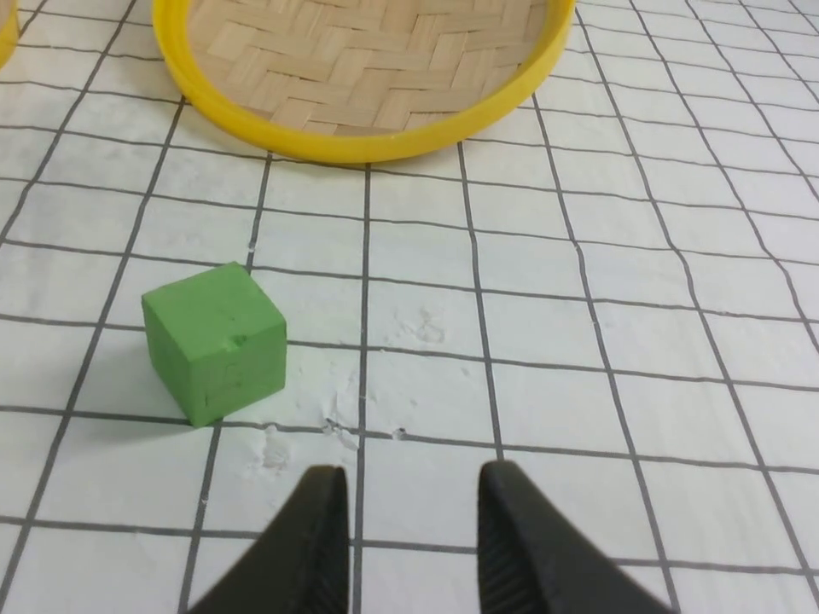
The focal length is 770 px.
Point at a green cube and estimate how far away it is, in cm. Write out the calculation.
Position in the image: (214, 321)
Endpoints: (188, 278), (248, 404)
Size in pixels = sqrt((248 - 188)**2 + (404 - 278)**2) = 140 px
Actual size ~ 4.6 cm
Depth = focal length * actual size / size in pixels = 770 * 4.6 / 140 = 25.3 cm
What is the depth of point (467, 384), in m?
0.284
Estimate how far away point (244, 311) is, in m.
0.246
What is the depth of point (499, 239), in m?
0.350
